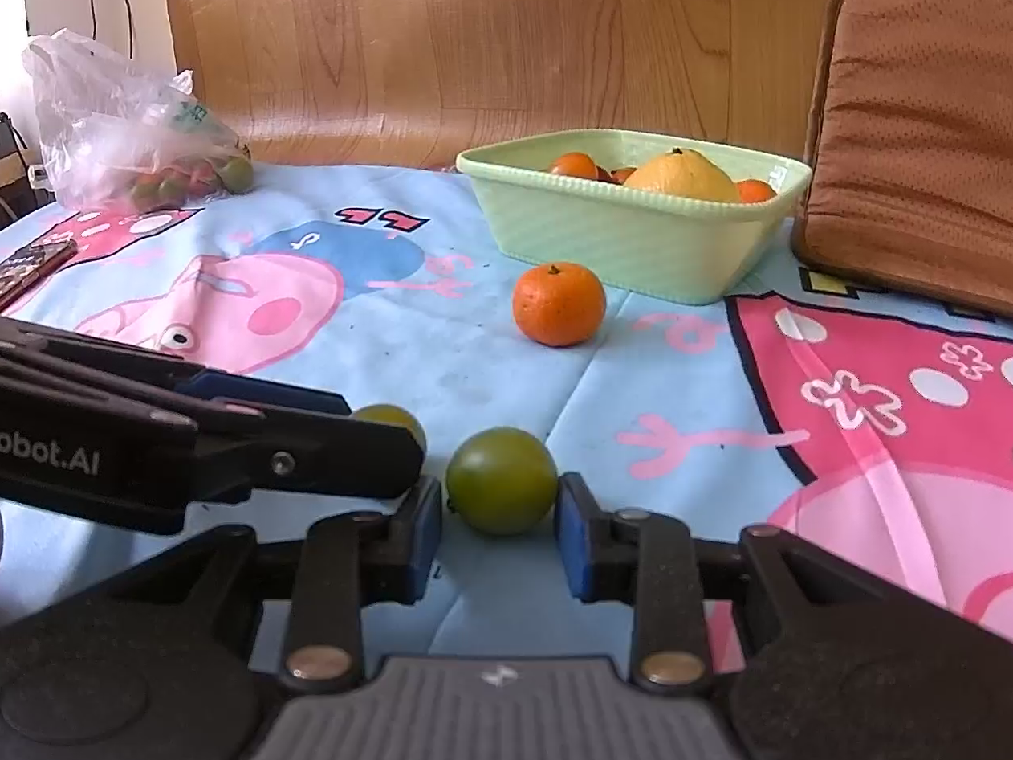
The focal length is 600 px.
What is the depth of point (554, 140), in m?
0.396
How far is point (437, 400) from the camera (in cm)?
21.9
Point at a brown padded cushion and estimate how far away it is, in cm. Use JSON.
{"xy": [980, 150], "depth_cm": 33.2}
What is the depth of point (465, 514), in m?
0.147
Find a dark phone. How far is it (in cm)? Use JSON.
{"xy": [30, 263], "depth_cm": 37.2}
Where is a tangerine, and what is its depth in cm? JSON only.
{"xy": [560, 303], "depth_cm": 23.4}
